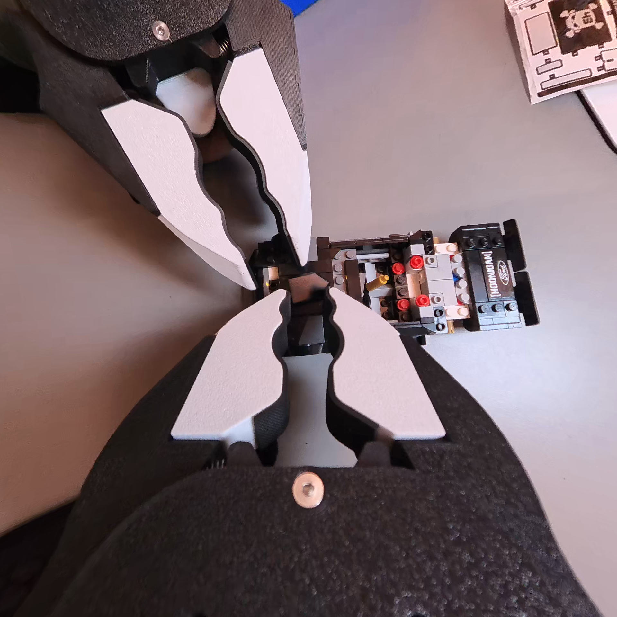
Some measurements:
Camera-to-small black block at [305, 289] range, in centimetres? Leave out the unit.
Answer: 14.6
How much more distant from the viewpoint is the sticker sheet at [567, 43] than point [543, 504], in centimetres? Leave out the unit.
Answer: 4.1
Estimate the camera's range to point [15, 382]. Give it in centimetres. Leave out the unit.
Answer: 17.5
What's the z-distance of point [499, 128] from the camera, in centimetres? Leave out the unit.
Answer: 19.9
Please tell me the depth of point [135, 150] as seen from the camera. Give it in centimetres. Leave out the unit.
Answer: 10.5
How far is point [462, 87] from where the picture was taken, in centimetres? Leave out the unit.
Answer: 20.6
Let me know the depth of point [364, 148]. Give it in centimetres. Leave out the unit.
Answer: 19.9
